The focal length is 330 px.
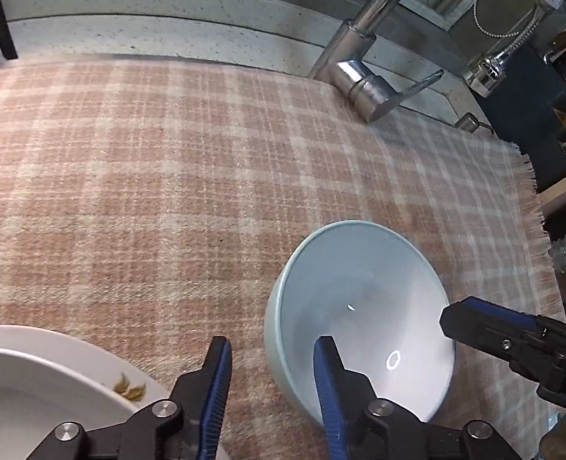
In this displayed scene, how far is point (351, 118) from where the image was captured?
0.301 m

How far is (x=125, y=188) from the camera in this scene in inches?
7.03

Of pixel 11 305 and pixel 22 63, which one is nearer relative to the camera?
pixel 11 305

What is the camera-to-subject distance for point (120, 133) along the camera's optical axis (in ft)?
0.638

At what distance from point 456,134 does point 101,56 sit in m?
0.441

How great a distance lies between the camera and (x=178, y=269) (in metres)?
0.172

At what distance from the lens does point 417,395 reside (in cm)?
14.6

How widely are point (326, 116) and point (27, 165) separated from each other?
0.243m

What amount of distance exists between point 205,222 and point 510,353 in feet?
0.567

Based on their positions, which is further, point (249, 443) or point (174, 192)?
point (174, 192)

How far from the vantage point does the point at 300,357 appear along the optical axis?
5.64 inches

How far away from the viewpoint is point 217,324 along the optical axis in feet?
0.551

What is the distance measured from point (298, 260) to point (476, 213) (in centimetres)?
29.3

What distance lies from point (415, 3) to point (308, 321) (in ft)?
1.963

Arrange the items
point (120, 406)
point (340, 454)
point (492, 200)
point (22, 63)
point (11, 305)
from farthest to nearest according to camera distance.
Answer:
point (492, 200), point (22, 63), point (11, 305), point (120, 406), point (340, 454)

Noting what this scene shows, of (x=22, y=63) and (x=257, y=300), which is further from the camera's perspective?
(x=22, y=63)

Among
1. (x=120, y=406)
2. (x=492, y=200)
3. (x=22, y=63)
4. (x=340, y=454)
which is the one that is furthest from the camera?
(x=492, y=200)

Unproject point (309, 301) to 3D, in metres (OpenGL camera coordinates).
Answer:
(0.013, -0.034, -0.156)

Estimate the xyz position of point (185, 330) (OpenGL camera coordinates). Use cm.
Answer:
(-5.0, -5.1, -15.9)

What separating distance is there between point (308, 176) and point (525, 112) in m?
0.461

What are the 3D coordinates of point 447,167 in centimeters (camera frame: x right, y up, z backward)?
(19.1, 7.5, -34.7)

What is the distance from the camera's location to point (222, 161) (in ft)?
0.708

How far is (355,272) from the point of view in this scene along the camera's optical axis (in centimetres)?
17.2
